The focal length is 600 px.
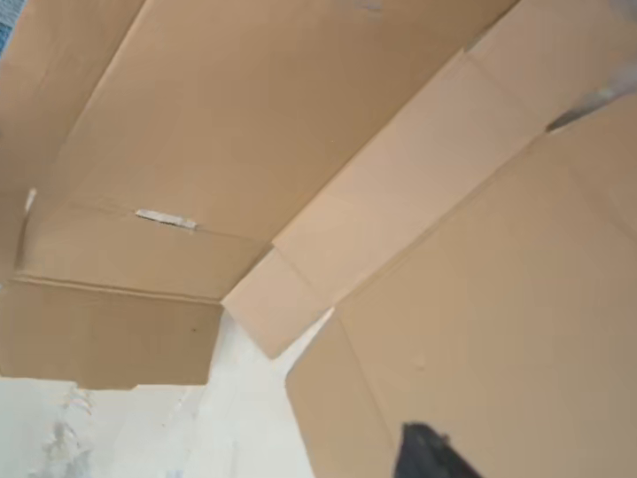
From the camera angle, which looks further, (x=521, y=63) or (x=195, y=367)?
(x=195, y=367)

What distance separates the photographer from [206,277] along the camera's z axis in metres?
0.383

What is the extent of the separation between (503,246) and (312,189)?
0.097 m

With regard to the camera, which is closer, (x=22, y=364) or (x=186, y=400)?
(x=22, y=364)

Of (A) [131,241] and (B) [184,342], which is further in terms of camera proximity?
(B) [184,342]

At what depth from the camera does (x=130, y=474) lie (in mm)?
451

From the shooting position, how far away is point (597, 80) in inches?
11.80

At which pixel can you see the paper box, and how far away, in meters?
(594, 289), 0.302 meters

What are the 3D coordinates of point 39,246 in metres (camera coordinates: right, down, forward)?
(-0.142, 0.006, 0.290)

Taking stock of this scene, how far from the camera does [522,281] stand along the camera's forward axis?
31.9cm

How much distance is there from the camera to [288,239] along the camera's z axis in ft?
1.255

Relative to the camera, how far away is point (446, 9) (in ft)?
0.882

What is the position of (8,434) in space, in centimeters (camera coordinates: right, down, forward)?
(-30.1, 18.2, 56.6)

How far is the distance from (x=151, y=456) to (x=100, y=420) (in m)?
0.070

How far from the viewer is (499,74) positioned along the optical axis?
0.305 m

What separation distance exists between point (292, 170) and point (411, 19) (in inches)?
3.95

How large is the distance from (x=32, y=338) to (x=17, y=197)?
9.8 cm

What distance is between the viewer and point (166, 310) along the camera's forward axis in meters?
0.386
